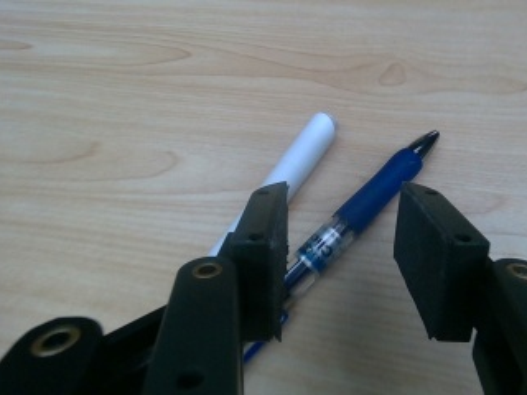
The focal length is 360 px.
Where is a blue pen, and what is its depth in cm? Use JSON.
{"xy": [335, 234], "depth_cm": 12.6}
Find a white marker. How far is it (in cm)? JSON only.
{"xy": [308, 147], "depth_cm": 14.1}
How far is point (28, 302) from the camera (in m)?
0.14
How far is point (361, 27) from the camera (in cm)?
18.2
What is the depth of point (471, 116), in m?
0.15
